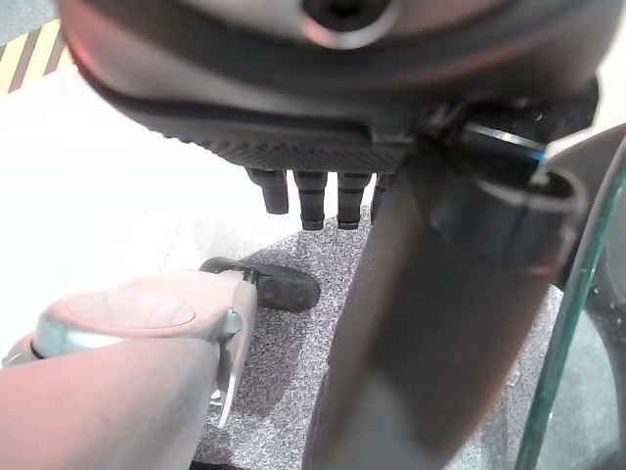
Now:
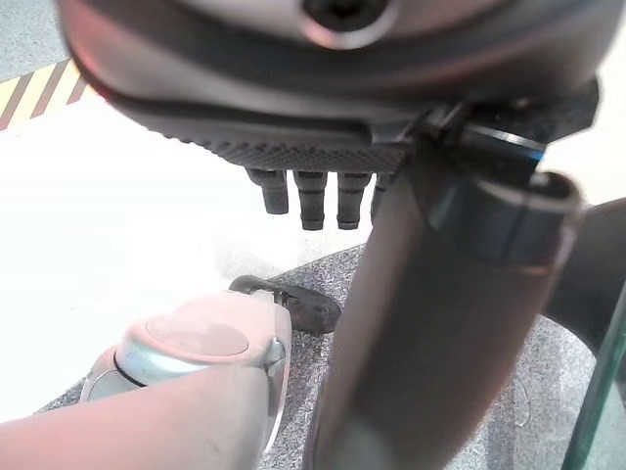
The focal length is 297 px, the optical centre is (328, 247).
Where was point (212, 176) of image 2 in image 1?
[170, 156]
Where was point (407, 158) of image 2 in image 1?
on the gripper
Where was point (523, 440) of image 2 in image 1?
[516, 399]
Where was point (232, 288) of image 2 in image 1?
[201, 269]
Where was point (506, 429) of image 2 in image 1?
hidden
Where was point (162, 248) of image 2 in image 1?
[125, 236]
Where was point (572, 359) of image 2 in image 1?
hidden
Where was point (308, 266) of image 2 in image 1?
[281, 243]
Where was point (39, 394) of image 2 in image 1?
hidden
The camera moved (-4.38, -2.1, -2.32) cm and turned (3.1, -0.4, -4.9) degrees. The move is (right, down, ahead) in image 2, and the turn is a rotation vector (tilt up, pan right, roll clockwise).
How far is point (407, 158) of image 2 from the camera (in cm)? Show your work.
Match in image 1: it moves with the camera, so can't triangulate
Depth ≈ 6.6 cm
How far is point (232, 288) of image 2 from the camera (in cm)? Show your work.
Match in image 1: (201, 269)
Lens distortion: small
With the camera's turn undone = (201, 269) rotated by (-3.1, 0.4, 4.9) degrees = (201, 274)
Disparity in x = 201 - 232 = -31 px
Pixels from centre = 201 - 328 = -127 px
Depth = (focal length * move right - pixels from centre * move ahead) / disparity = (297 * (-4.38) - (-127) * (-2.32)) / (-31) = (-1300.86 - 294.64) / (-31) = -1595.5 / (-31) = 51.5 cm
